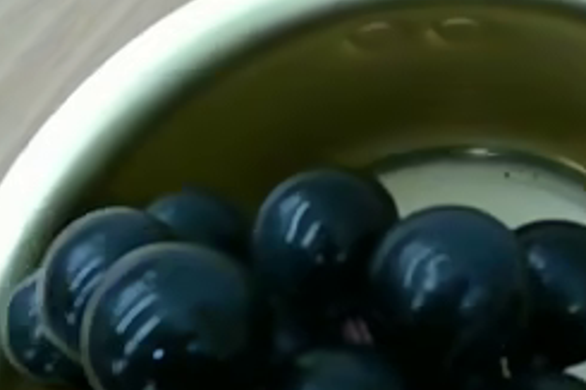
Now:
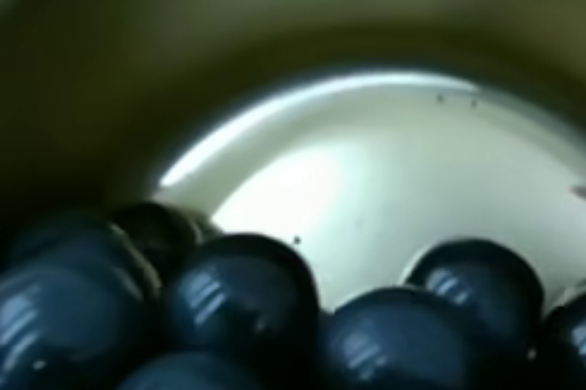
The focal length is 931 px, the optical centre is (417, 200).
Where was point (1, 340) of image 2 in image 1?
moved
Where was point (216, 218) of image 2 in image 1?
hidden
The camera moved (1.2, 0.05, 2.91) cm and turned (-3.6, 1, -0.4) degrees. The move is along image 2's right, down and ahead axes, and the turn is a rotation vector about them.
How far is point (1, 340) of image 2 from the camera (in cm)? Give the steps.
In image 1: it moved, so can't triangulate
Depth by eye ≈ 9.9 cm
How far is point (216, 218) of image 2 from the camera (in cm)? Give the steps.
In image 1: hidden, so can't triangulate
Depth by eye ≈ 17.6 cm
